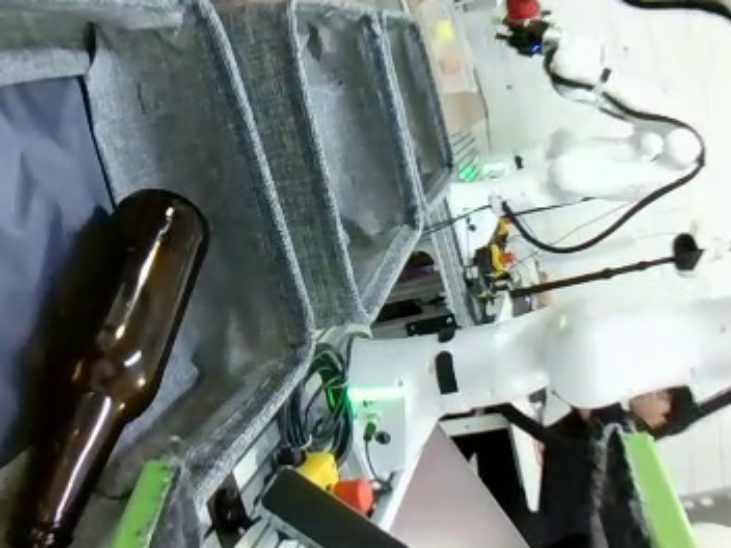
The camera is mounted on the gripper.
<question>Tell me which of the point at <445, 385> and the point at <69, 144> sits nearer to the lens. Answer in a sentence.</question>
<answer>Measured from the camera, the closer of the point at <445, 385> and the point at <69, 144> is the point at <69, 144>.</answer>
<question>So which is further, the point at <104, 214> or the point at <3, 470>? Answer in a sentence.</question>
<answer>Comparing the point at <104, 214> with the point at <3, 470>, the object at greater depth is the point at <104, 214>.</answer>
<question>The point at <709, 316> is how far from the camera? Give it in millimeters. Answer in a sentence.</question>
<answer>From the viewpoint of this photo, the point at <709, 316> is 924 mm away.</answer>
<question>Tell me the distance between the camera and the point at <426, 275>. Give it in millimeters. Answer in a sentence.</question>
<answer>Looking through the camera, the point at <426, 275> is about 2476 mm away.</answer>
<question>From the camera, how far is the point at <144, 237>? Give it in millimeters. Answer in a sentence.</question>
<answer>The distance from the camera to the point at <144, 237> is 364 mm.</answer>
